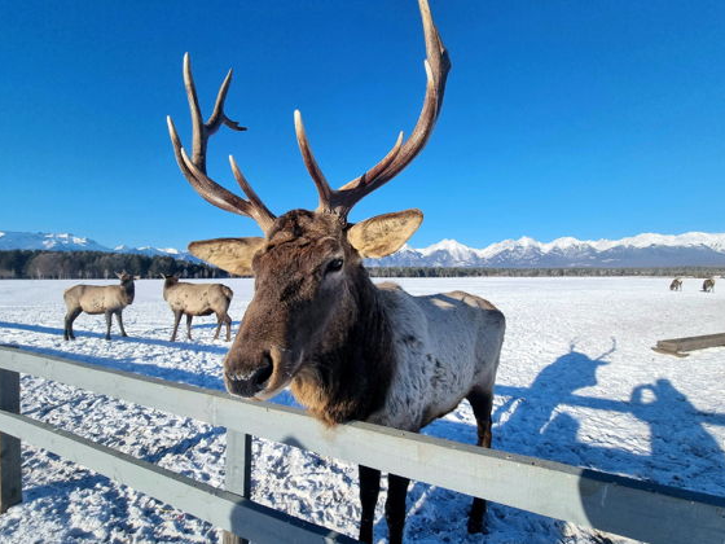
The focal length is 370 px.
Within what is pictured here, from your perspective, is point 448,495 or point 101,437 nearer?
point 448,495

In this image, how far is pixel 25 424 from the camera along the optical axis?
9.63 ft

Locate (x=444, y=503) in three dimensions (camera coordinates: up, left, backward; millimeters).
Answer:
(-2368, -847, -3780)

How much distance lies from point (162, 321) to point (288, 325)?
15.8m

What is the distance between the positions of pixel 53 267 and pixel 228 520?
8286 cm

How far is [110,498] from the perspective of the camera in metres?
3.64

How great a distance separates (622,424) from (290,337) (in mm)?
6222

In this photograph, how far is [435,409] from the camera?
3.04 metres

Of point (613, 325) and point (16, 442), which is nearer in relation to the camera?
point (16, 442)

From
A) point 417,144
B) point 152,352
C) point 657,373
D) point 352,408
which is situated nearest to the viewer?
point 352,408

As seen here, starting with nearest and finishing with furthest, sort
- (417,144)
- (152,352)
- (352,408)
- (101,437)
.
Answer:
(352,408) < (417,144) < (101,437) < (152,352)

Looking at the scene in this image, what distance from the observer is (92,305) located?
40.4ft

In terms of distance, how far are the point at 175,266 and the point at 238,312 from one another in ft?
197

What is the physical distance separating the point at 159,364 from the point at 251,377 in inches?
333

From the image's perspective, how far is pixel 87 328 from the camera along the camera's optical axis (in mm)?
13806

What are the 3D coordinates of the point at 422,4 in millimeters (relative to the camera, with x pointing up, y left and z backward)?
(1824, -414, -2523)

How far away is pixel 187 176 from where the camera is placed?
2952 mm

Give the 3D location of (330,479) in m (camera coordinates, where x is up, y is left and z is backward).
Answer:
(-2.31, 0.35, -4.15)

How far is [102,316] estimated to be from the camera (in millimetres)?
17704

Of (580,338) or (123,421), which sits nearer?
(123,421)

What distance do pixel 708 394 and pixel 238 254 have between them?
884 centimetres

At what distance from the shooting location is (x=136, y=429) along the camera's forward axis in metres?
5.18

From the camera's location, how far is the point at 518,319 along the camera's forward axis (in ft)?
54.7
